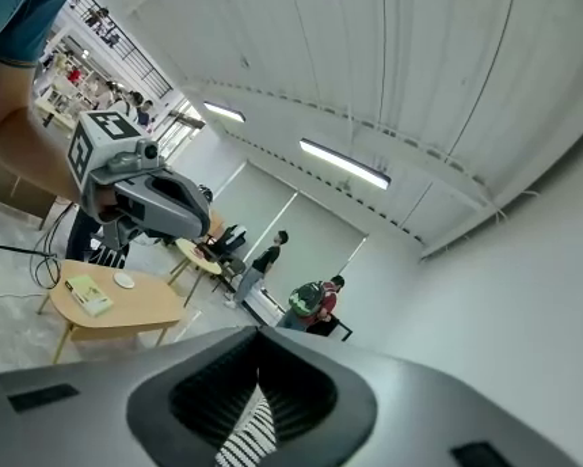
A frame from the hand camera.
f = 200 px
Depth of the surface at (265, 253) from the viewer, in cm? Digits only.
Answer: 337.0
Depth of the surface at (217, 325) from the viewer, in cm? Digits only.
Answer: 243.9
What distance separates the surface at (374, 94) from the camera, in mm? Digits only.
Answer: 1583
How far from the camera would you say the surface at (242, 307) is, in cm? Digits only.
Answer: 357.0
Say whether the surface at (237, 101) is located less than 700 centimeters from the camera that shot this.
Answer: Yes
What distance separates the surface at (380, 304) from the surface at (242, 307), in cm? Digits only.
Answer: 240.0
